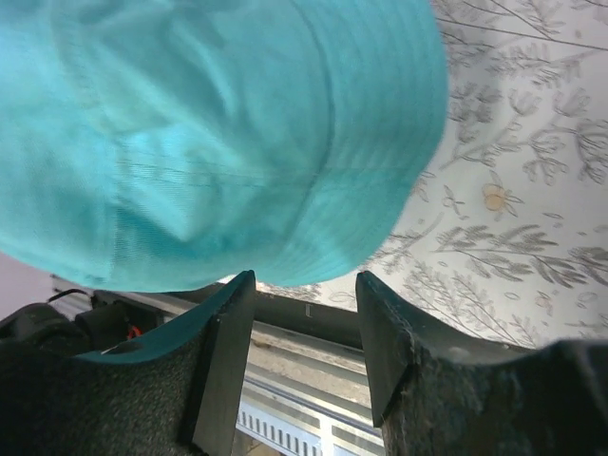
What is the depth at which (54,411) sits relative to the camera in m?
0.039

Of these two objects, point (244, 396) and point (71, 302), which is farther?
point (71, 302)

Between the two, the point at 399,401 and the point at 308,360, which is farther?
the point at 308,360

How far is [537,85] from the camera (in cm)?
21.6

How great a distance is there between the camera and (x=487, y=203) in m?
0.241

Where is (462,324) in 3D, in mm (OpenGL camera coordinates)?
(110, -65, -262)

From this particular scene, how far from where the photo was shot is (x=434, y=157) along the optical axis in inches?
10.16

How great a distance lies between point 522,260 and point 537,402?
8.82 inches

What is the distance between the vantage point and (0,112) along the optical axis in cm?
12.6

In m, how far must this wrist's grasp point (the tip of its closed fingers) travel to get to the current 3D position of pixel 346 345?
0.206

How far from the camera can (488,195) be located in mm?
240

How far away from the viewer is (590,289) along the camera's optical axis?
0.702 feet

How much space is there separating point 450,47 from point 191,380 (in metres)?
0.255

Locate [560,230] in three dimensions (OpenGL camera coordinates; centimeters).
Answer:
(15.1, 0.1, -21.9)

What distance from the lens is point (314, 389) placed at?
353mm

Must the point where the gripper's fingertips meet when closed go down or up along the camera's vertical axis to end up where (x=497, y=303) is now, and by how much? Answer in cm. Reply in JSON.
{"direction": "down", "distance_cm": 2.9}

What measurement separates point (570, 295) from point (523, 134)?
0.101 meters

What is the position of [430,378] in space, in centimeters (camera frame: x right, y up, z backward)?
(2.1, -2.5, -6.3)

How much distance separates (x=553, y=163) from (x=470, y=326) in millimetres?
118

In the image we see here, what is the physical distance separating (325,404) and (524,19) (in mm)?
333

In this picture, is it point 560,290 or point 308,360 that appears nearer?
point 560,290

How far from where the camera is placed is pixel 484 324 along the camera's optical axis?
0.252 metres

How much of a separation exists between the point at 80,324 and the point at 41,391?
54.9cm

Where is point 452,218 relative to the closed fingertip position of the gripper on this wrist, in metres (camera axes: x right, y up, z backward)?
(0.101, 0.028, -0.107)

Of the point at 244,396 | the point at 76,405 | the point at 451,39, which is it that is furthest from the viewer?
the point at 244,396

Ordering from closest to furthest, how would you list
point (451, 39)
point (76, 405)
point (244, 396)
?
point (76, 405) → point (451, 39) → point (244, 396)

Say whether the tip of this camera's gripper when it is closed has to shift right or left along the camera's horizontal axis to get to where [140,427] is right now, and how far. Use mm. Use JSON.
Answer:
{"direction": "left", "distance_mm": 25}
